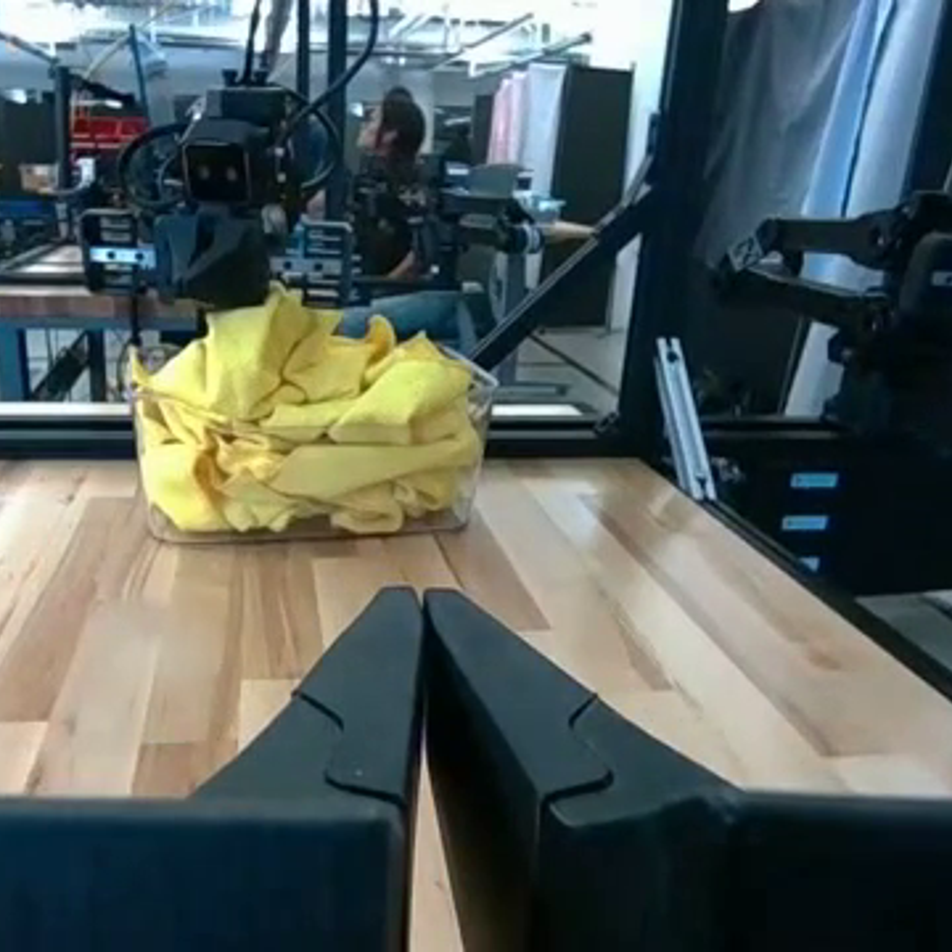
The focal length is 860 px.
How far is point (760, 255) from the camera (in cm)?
109.2
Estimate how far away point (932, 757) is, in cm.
39.0
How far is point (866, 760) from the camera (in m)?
0.389
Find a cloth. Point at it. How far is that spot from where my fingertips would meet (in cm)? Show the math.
Where the fingertips would meet: at (429, 633), depth ≈ 11.0 cm
Cloth: at (305, 424), depth ≈ 56.0 cm
Ahead = object depth − fingertip depth = 56.0 − 11.0 = 45.0 cm
Right of the fingertips ≈ -3.9 cm
Down from the fingertips ≈ -5.8 cm
Total distance = √(ahead² + right² + down²) = √(45.0² + (-3.9)² + (-5.8)²) = 45.5 cm
